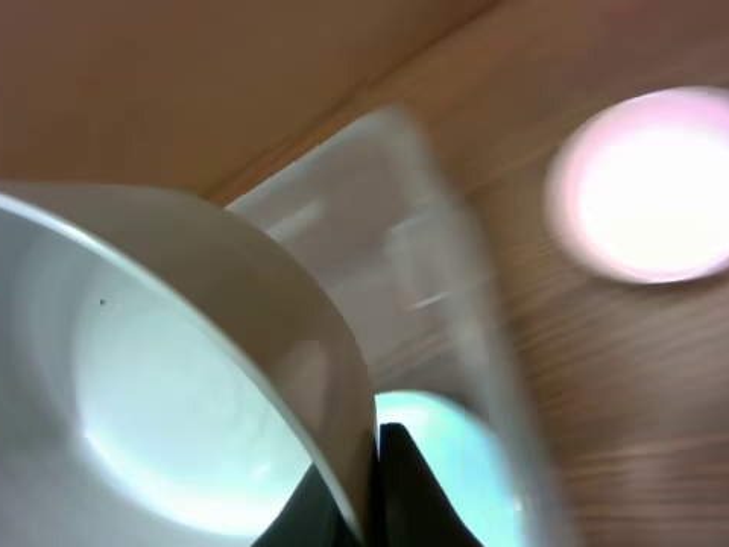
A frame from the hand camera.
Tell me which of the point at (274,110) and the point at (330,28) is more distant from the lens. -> That would be the point at (274,110).
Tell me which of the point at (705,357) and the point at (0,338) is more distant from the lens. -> That would be the point at (705,357).
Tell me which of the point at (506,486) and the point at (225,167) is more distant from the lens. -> That would be the point at (225,167).
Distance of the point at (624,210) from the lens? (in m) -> 0.339 meters from the camera.
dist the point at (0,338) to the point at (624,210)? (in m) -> Somewhere around 0.353 meters.
